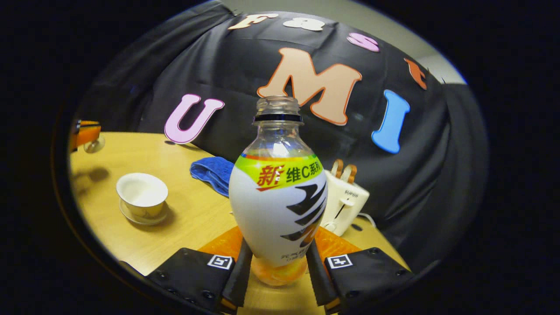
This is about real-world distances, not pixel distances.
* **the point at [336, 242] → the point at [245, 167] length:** 9.5 cm
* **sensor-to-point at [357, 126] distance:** 48.2 cm
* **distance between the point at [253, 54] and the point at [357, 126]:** 58.9 cm
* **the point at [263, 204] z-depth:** 6.1 cm
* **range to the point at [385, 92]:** 42.4 cm
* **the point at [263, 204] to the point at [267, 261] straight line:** 6.7 cm
